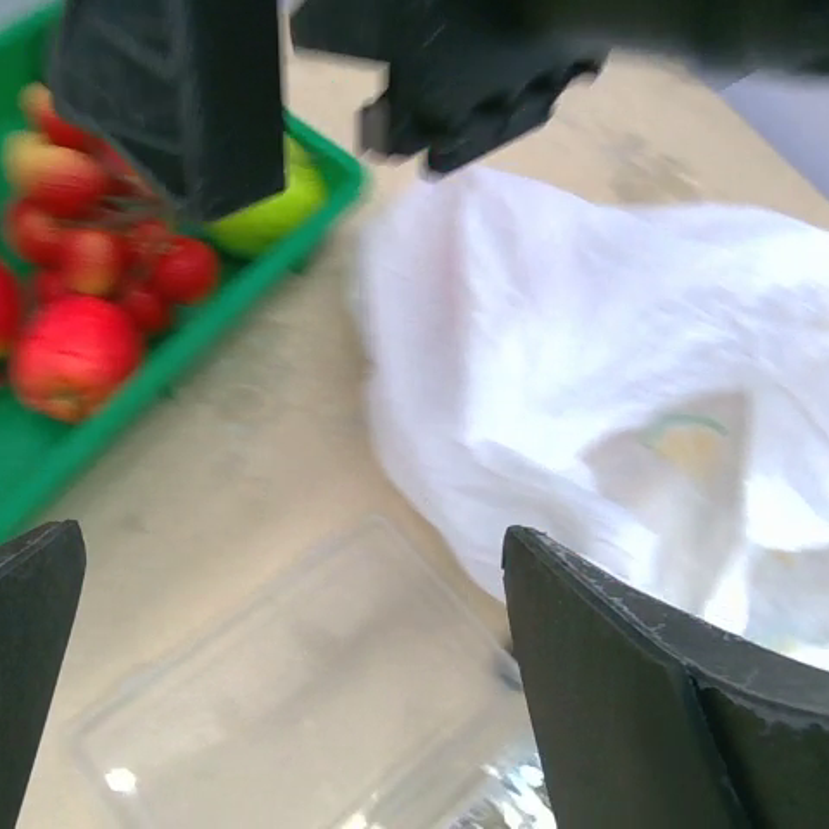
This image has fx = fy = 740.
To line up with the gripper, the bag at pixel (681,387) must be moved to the left in this image.
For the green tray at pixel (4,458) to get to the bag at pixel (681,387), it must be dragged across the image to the right.
